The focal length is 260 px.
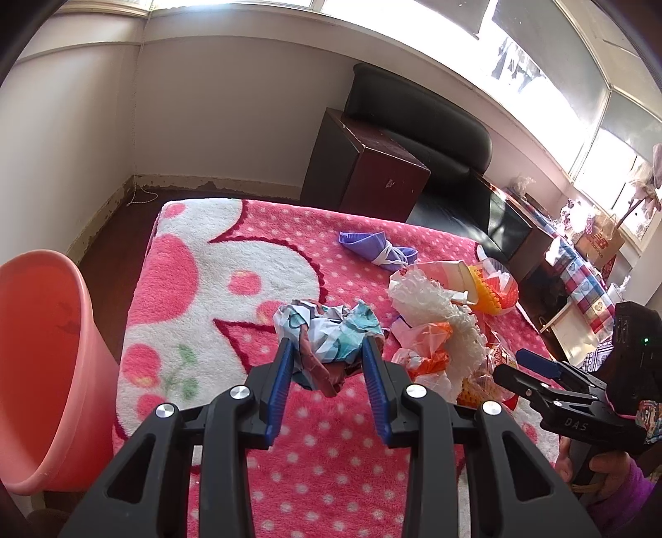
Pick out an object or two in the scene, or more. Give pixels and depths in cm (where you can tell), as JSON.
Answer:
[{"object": "pink blanket", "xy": [331, 464], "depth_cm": 13.8}, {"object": "pink bin", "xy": [46, 373]}, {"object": "crumpled wrapper", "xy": [329, 339], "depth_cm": 12.9}]

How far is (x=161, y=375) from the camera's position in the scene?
0.455ft

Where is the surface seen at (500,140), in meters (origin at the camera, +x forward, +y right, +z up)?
(1.163, 1.088, 0.897)

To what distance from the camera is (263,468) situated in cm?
12.4

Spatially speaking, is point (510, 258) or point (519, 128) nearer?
point (510, 258)

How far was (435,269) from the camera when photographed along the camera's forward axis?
233 mm

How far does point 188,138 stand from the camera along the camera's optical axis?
96.2 centimetres

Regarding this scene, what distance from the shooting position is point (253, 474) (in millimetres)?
119

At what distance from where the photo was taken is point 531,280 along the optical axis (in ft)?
5.471

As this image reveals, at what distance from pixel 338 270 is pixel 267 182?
3.807 feet

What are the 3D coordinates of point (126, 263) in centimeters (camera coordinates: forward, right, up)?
(73.6, -76.0, 6.6)

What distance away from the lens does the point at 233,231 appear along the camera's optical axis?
25.7 cm

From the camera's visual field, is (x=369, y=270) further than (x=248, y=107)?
No

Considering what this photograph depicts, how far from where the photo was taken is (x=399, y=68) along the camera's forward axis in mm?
826

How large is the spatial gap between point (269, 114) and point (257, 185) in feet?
1.301

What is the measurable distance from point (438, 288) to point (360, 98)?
3.190 feet

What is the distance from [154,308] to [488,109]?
164.2cm

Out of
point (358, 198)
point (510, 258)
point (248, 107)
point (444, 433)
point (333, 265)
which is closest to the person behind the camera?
point (444, 433)
